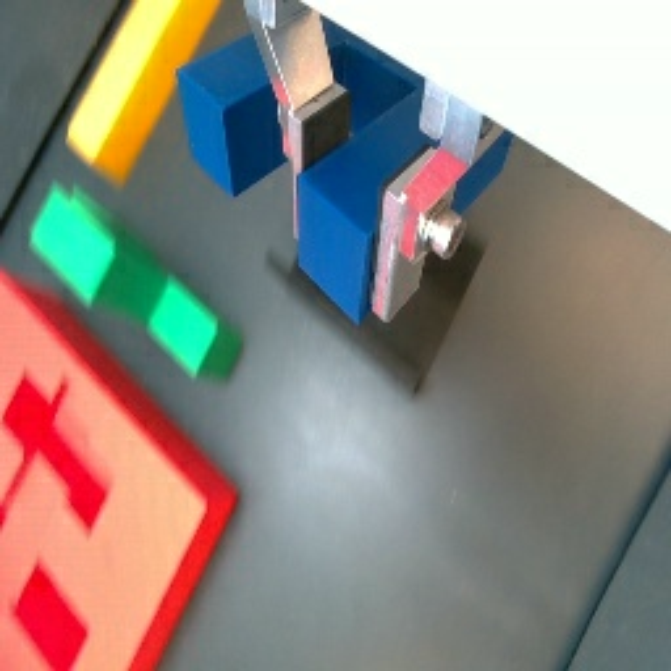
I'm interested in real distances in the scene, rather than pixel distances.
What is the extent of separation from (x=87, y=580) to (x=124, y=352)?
138 millimetres

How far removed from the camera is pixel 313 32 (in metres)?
0.13

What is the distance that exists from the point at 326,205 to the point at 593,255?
0.796ft

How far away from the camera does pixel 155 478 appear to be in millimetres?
273

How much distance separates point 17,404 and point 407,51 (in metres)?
0.36

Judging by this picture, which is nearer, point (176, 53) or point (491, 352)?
point (491, 352)

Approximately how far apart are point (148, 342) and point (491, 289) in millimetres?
278

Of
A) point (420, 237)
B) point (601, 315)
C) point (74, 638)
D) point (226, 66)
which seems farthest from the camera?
point (74, 638)

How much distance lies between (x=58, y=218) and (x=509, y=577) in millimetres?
342

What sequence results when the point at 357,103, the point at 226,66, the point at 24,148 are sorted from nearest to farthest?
the point at 226,66 → the point at 357,103 → the point at 24,148

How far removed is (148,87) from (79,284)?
176 mm

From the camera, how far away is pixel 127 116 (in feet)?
1.15

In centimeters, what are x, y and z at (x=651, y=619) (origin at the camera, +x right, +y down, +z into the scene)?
(18.4, 12.0, 23.2)

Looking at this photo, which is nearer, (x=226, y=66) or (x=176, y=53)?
(x=226, y=66)

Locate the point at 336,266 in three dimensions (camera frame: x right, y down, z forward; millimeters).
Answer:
(3, -18, 139)

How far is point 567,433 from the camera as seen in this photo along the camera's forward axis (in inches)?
10.79

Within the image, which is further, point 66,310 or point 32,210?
point 32,210

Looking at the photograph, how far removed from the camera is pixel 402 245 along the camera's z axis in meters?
0.12

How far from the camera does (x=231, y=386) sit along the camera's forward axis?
32.8cm

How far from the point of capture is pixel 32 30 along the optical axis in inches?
14.64

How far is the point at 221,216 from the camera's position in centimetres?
35.0

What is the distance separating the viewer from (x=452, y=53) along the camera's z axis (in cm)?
7.3

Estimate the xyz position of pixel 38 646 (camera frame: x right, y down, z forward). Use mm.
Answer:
(-198, 158, 279)
